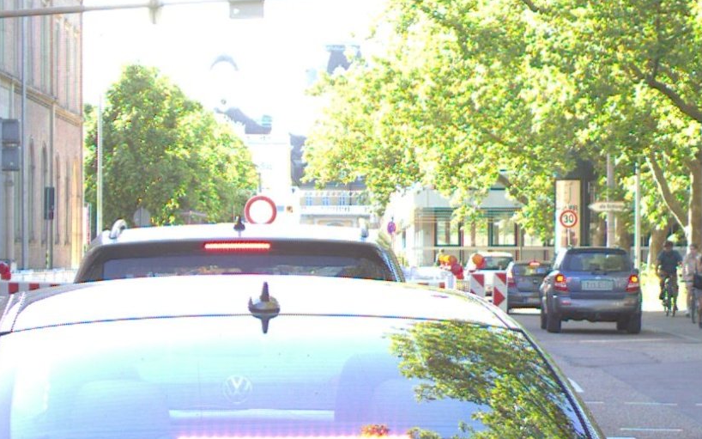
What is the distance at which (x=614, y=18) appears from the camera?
217ft

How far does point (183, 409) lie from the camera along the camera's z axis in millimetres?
6300

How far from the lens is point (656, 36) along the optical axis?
7386cm

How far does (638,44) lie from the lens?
6876 cm

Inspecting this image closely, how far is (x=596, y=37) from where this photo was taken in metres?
69.2

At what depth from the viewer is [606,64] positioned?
78.4 metres
